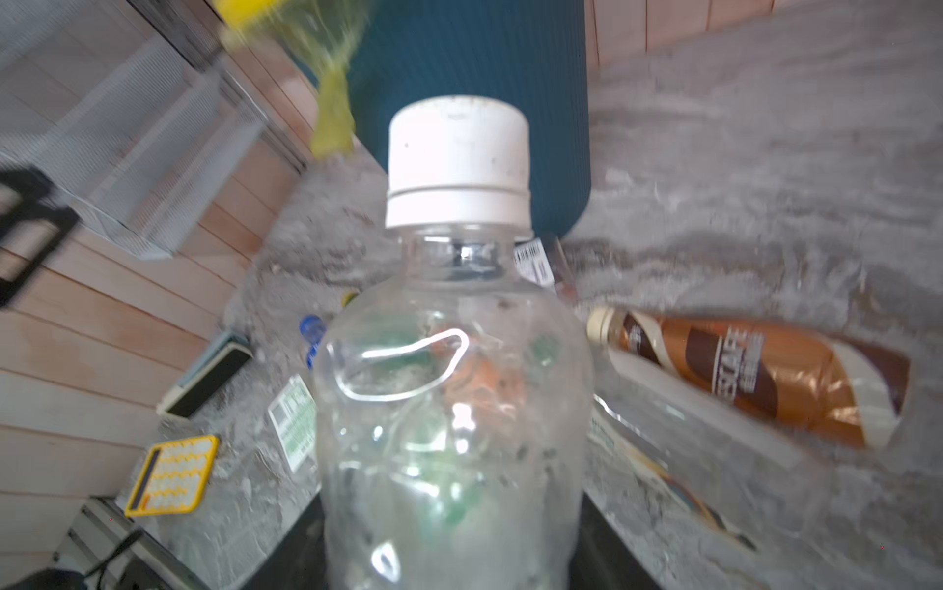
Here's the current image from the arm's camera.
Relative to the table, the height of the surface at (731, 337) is 0.057m.
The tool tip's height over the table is 0.210m.
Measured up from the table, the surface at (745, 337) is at 0.058m.
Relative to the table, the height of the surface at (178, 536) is 0.000m.
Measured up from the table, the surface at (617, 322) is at 0.035m.
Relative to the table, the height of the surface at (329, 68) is 0.256m.
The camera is 0.305m above the table.
